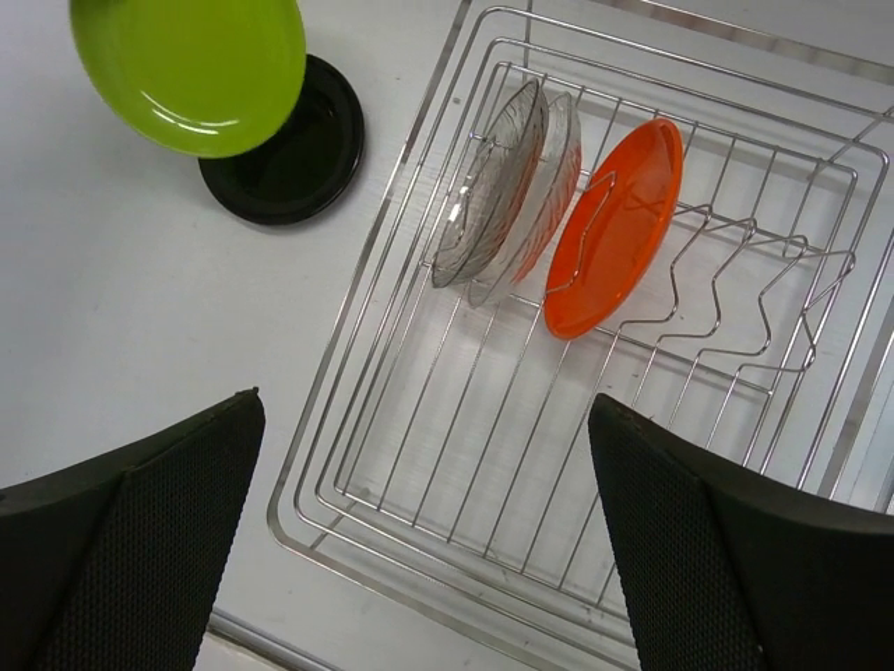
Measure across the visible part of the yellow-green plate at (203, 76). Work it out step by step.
Real size ≈ 14.6 cm
Opposite edges: (91, 78), (302, 78)
Size in pixels = 302 − 91 = 211 px
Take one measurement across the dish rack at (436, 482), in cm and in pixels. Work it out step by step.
Real size ≈ 40.9 cm
Opposite edges: (367, 239), (859, 423)
Size in pixels = √((859 − 367)² + (423 − 239)²) = 525 px
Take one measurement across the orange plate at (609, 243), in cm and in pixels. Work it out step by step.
Real size ≈ 14.4 cm
Opposite edges: (562, 337), (669, 122)
Size in pixels = √((669 − 562)² + (337 − 122)²) = 240 px
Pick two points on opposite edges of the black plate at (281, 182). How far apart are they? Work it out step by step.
Real size ≈ 14.4 cm
Opposite edges: (232, 211), (355, 95)
Size in pixels = √((355 − 232)² + (211 − 95)²) = 169 px
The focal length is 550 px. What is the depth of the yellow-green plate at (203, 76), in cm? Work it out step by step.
Distance = focal length × real size / size in pixels = 550 × 14.6 / 211 = 38.1 cm
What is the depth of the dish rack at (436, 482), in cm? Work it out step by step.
Distance = focal length × real size / size in pixels = 550 × 40.9 / 525 = 42.8 cm
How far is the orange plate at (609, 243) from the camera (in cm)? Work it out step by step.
Distance = focal length × real size / size in pixels = 550 × 14.4 / 240 = 33.0 cm
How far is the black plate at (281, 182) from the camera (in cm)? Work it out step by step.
Distance = focal length × real size / size in pixels = 550 × 14.4 / 169 = 46.9 cm
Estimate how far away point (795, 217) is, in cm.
41.6
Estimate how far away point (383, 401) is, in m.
0.459
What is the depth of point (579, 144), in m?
0.333
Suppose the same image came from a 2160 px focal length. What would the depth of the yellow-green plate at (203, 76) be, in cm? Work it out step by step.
Distance = focal length × real size / size in pixels = 2160 × 14.6 / 211 = 149.5 cm
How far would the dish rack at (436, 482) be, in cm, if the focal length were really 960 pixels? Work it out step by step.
Distance = focal length × real size / size in pixels = 960 × 40.9 / 525 = 74.8 cm
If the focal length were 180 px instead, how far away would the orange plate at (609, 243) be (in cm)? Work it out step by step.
Distance = focal length × real size / size in pixels = 180 × 14.4 / 240 = 10.8 cm
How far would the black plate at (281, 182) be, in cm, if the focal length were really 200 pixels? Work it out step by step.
Distance = focal length × real size / size in pixels = 200 × 14.4 / 169 = 17.0 cm
